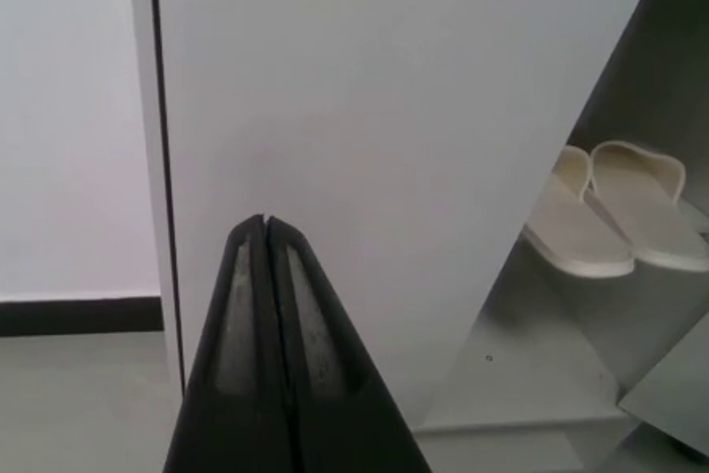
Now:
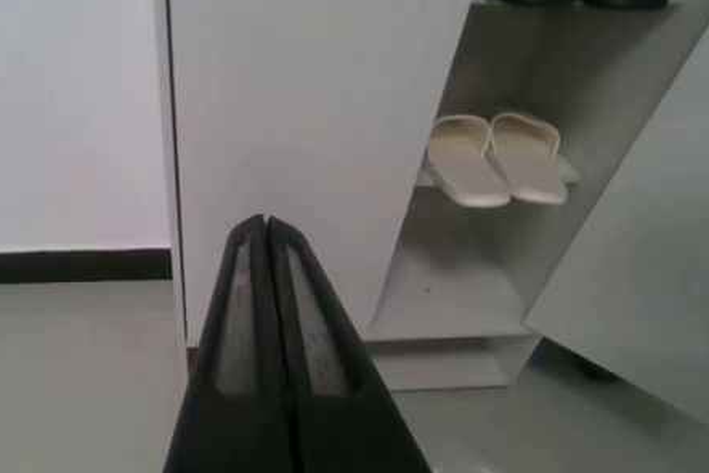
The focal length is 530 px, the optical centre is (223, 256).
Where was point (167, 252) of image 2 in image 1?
[158, 300]
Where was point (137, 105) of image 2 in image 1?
[118, 127]
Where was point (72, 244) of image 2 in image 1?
[46, 293]
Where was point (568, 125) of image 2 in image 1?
[693, 156]
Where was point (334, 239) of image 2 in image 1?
[387, 323]
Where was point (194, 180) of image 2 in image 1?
[191, 257]
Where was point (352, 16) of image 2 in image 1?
[446, 11]
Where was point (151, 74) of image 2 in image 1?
[135, 89]
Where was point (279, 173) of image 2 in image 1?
[316, 245]
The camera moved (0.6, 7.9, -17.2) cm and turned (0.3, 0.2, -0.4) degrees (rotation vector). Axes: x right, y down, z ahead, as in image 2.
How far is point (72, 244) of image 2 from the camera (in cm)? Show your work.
Same point in image 1: (46, 293)
Lens distortion: small
Without the rotation = (46, 293) rotated by (-0.3, -0.2, 0.4) degrees = (44, 295)
Shift in y = 295 - 244 = 51 px
Pixels from centre = 295 - 256 = 39 px
Depth = (focal length * move down - pixels from centre * move ahead) / shift = (530 * 7.9 - 39 * (-17.2)) / 51 = (4187 - (-670.8)) / 51 = 4857.8 / 51 = 95.3 cm
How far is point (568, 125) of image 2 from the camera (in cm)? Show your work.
Same point in image 1: (693, 156)
Lens distortion: small
Without the rotation = (693, 156) rotated by (-0.3, -0.2, 0.4) degrees = (690, 162)
Shift in x = 690 - 568 = 122 px
Pixels from centre = 690 - 223 = 467 px
Depth = (focal length * move right - pixels from centre * move ahead) / shift = (530 * 0.6 - 467 * (-17.2)) / 122 = (318 - (-8032.4)) / 122 = 8350.4 / 122 = 68.4 cm
